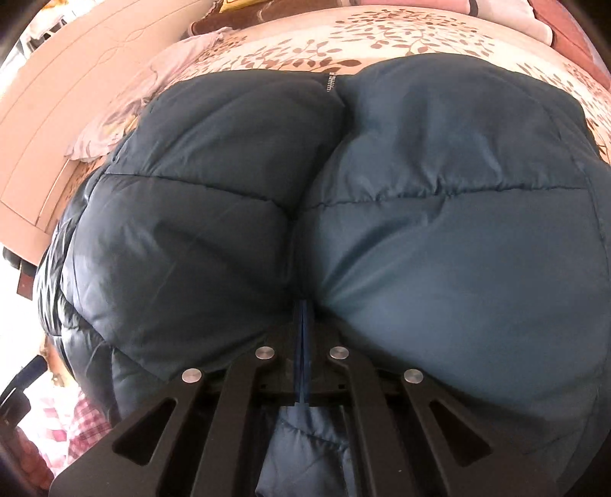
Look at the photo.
Input: Is the spot at pixel 326,340 nearer to the camera than the spot at pixel 412,393, or the other way round?
Output: The spot at pixel 412,393, by the look of it.
Input: Tell me the distance between the camera and the spot at pixel 368,51.
Output: That's 9.6 inches.
Input: Which is the more faraway one, the spot at pixel 417,375 or the spot at pixel 168,68?
Output: Probably the spot at pixel 168,68.
